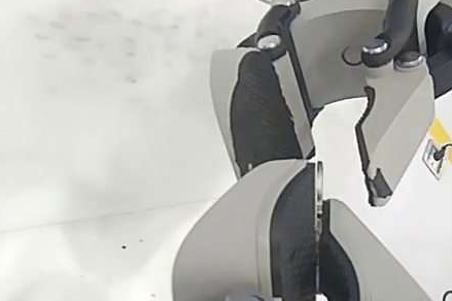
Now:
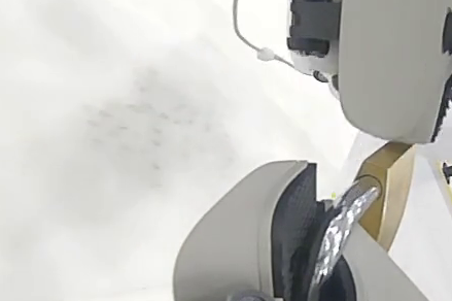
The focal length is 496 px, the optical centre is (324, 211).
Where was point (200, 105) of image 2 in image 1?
[188, 8]
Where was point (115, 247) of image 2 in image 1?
[84, 170]
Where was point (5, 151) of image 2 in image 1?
out of view
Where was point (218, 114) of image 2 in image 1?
[214, 17]
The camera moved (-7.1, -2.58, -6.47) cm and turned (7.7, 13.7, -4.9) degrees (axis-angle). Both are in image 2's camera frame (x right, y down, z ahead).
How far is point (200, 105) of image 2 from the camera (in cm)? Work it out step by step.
Match in image 1: (188, 8)
Lens distortion: small
Corrected for the turn = (188, 8) rotated by (-7.7, -13.7, 4.9) degrees = (76, 51)
Disparity in x = 76 − 200 = -124 px
Pixels from centre = 76 − 324 = -248 px
Depth = (focal length × move right − pixels from centre × move ahead) ÷ disparity = (496 × (-7.1) − (-248) × (-6.47)) ÷ (-124) = (-3521.6 − 1604.56) ÷ (-124) = -5126.16 ÷ (-124) = 41.3 cm
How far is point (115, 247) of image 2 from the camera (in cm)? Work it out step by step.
Match in image 1: (84, 170)
Lens distortion: small
Corrected for the turn = (84, 170) rotated by (-7.7, -13.7, 4.9) degrees = (-81, 207)
Disparity in x = -81 − 115 = -196 px
Pixels from centre = -81 − 324 = -405 px
Depth = (focal length × move right − pixels from centre × move ahead) ÷ disparity = (496 × (-7.1) − (-405) × (-6.47)) ÷ (-196) = (-3521.6 − 2620.35) ÷ (-196) = -6141.95 ÷ (-196) = 31.3 cm
